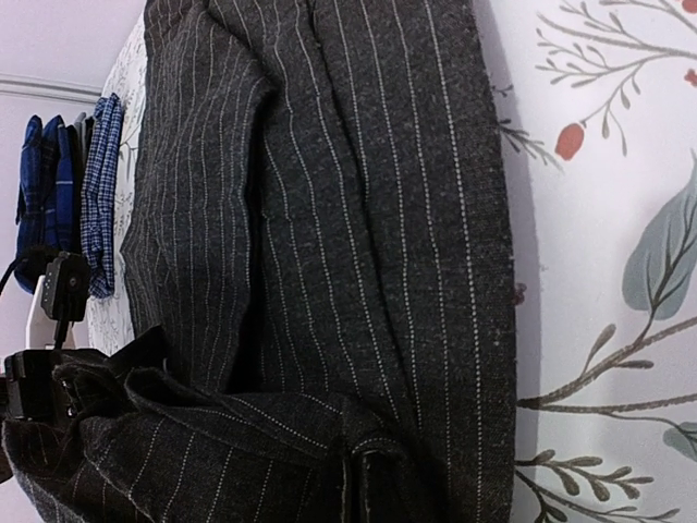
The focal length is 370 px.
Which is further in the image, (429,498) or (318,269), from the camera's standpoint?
(318,269)

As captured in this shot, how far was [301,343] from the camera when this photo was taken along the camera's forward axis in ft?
0.371

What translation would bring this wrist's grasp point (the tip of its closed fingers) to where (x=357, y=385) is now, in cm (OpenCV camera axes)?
(0.1, -1.8, 0.5)

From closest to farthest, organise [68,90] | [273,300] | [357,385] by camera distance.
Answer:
[357,385]
[273,300]
[68,90]

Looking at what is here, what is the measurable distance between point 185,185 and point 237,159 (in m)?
0.050

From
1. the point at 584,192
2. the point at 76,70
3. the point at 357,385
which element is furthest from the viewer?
the point at 76,70

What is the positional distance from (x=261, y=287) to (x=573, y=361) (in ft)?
0.326

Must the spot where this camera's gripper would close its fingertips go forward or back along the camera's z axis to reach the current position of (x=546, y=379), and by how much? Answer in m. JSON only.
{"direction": "back", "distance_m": 0.023}

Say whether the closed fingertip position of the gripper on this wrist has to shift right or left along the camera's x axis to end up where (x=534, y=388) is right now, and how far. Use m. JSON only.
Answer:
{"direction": "right", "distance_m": 0.039}

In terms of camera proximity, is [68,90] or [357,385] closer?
[357,385]

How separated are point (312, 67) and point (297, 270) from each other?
0.213 feet

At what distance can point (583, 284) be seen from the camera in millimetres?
66

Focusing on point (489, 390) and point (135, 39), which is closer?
point (489, 390)

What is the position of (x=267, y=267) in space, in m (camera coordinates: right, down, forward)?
(-0.028, 0.003, 0.124)

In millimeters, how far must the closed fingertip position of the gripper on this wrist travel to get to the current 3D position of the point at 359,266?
51

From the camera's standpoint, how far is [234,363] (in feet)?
0.441

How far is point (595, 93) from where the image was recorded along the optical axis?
6.2 centimetres

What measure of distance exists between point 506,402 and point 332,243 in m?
0.061

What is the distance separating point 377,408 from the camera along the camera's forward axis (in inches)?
3.68

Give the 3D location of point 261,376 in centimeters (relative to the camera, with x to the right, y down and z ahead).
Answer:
(-3.3, 4.3, 13.1)

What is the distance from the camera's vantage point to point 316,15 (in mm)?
110

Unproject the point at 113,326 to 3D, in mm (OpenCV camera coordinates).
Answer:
(-266, 75, 356)

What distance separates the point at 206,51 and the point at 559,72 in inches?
6.27

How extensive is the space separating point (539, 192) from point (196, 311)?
0.145 m

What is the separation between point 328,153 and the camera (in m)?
0.103

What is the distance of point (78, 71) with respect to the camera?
0.488 meters

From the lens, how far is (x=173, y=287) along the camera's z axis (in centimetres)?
17.8
